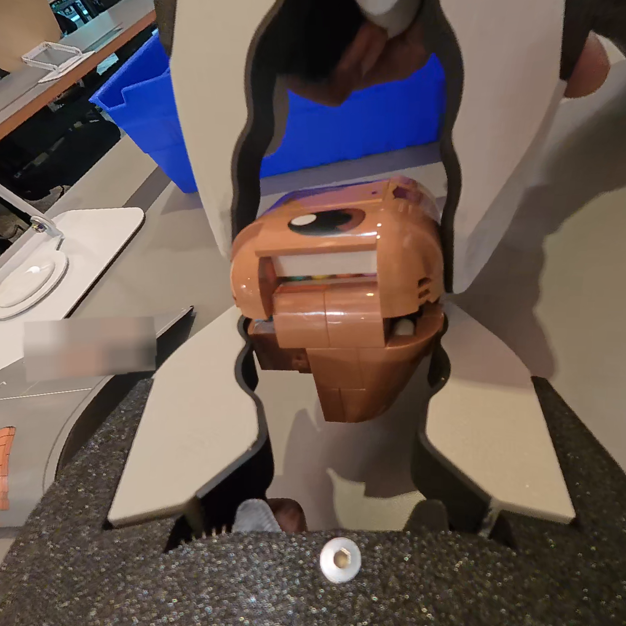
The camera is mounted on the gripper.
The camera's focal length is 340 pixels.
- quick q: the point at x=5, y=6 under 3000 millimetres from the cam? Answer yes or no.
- yes
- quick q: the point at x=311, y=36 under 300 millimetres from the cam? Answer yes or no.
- yes
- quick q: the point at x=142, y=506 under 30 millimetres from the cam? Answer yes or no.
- no
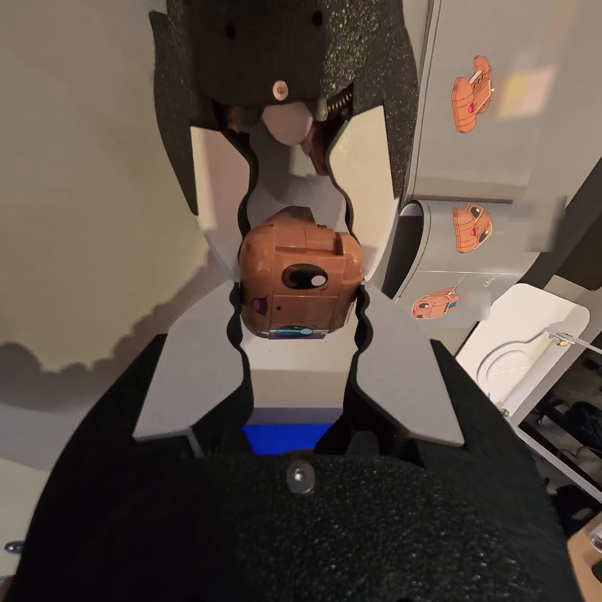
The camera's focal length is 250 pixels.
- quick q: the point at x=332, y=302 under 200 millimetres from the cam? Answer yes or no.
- yes
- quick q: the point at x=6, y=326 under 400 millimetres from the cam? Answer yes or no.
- yes
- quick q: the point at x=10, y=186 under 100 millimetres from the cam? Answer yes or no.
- no
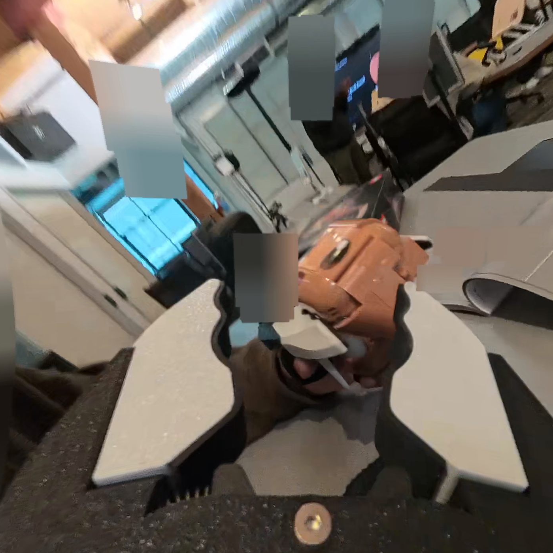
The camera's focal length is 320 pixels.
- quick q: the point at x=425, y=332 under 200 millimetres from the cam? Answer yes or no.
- yes
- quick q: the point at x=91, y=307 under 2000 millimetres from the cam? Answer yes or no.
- no
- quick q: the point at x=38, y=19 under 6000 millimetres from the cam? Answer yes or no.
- yes
